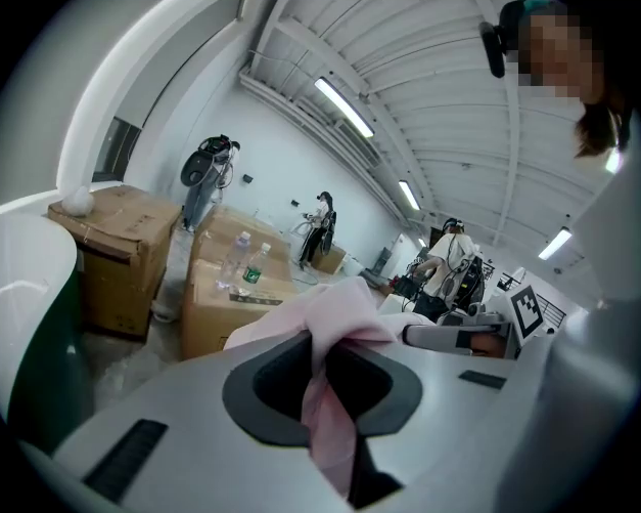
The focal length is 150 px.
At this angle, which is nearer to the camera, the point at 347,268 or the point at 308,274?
the point at 308,274

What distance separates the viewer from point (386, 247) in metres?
5.408

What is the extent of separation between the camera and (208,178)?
1.491m

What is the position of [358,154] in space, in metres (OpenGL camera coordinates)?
(0.794, 2.116, -2.801)

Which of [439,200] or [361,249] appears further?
[361,249]

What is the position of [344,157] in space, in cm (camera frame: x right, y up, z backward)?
(50.6, 209.0, -289.6)

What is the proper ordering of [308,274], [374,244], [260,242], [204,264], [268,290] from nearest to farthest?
[204,264] < [268,290] < [260,242] < [308,274] < [374,244]

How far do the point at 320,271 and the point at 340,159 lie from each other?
254.1 cm

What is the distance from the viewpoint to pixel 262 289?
690 millimetres

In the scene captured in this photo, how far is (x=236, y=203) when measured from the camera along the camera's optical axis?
252.9cm

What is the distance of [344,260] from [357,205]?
153.5 cm

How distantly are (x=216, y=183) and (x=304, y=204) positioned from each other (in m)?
1.892

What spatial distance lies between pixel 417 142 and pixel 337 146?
1.466 m

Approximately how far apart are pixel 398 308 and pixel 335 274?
2.047 meters

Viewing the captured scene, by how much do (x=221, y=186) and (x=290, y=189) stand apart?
1493 mm

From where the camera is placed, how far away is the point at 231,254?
0.523 m

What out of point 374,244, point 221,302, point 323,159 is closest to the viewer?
point 221,302

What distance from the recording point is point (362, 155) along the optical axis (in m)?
2.770

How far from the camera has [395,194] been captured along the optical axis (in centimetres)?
387.3

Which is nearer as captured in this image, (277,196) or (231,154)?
(231,154)

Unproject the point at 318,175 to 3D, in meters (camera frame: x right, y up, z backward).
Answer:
(-0.037, 1.750, -3.099)

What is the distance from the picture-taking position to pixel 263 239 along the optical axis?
0.915m

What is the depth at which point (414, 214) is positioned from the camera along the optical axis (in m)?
4.259
